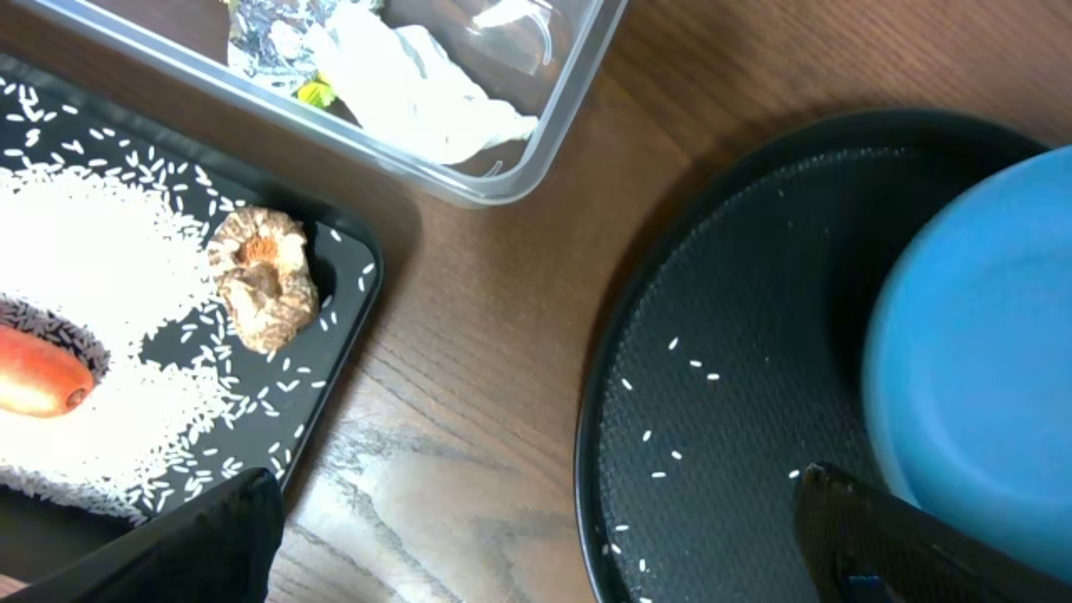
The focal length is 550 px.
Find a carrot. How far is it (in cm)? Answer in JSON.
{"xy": [46, 382], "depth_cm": 23.0}
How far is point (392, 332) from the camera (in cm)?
26.9
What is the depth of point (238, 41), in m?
0.242
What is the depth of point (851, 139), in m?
0.289
